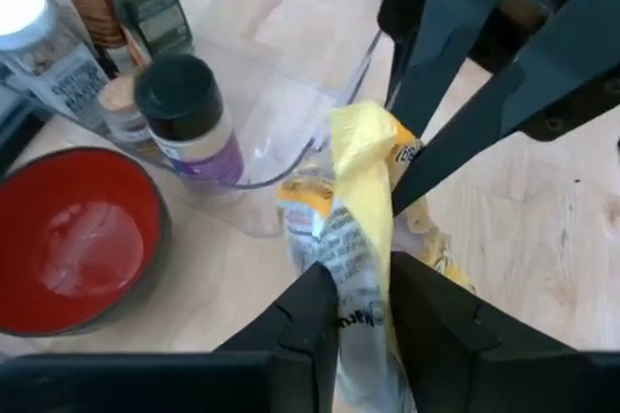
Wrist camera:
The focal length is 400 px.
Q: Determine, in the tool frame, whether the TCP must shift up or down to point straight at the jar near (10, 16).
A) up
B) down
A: A) up
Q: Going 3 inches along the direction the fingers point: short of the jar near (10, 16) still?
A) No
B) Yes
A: B) Yes
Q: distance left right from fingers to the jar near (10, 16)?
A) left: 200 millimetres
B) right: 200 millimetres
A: A) left: 200 millimetres
